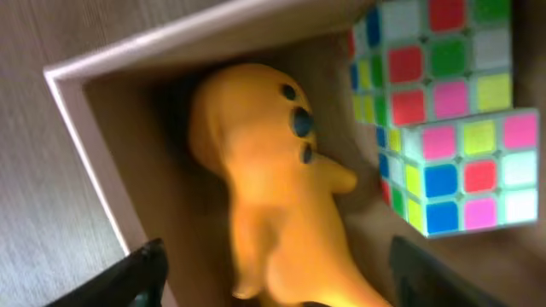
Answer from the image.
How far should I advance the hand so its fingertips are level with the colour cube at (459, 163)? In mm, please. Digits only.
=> 47
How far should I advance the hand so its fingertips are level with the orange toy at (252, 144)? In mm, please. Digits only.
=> 55
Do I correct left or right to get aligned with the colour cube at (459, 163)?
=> right
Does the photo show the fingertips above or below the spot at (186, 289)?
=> above
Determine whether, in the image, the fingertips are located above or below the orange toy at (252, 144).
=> below
